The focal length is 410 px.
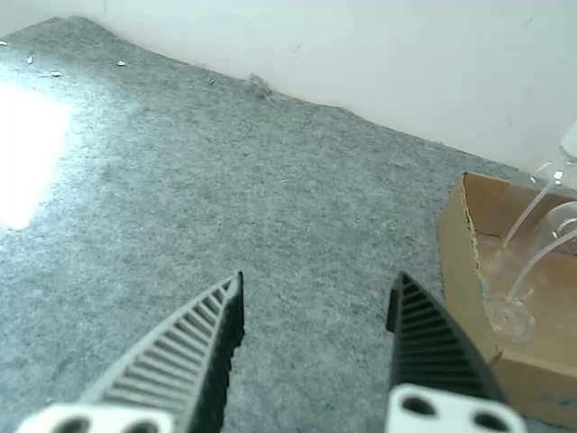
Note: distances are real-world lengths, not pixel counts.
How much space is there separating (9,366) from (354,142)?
33.1 cm

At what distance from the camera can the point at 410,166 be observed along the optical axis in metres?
0.399

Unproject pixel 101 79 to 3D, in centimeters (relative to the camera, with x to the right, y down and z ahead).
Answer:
(-19.5, -14.5, 42.7)

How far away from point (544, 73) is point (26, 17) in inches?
24.09

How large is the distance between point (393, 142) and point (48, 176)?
319 millimetres

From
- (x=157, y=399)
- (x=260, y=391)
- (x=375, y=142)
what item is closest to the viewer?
(x=157, y=399)

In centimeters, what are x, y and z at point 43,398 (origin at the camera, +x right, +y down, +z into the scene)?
(-12.3, 9.0, 20.4)

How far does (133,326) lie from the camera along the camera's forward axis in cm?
23.9

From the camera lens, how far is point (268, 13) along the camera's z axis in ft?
1.381

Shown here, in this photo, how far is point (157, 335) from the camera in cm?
9.3

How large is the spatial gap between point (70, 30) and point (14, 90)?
0.134 meters

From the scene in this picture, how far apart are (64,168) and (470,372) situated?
331mm

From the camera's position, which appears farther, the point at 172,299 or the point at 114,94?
the point at 114,94

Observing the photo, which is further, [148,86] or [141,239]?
[148,86]

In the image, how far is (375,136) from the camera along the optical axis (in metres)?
0.427

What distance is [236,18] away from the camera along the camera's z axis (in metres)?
0.435

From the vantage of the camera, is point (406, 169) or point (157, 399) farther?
point (406, 169)

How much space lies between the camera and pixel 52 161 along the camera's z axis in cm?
33.0

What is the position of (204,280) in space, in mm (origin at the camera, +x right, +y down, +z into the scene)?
(-56, 41, 269)

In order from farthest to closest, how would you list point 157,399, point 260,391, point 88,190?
point 88,190
point 260,391
point 157,399

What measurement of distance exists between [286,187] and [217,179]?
0.058 m

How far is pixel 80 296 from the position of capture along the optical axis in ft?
0.813

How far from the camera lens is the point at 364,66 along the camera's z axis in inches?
16.58
